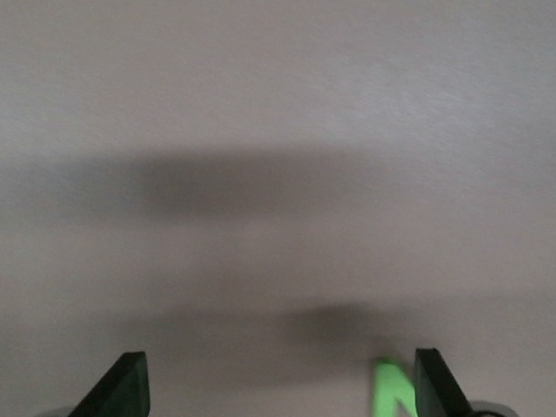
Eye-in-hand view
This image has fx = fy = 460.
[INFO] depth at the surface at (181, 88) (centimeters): 20
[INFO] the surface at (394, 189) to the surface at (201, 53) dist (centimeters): 10
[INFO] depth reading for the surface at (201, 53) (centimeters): 19
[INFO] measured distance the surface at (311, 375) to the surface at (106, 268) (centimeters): 10
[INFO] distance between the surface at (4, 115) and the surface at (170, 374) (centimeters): 14
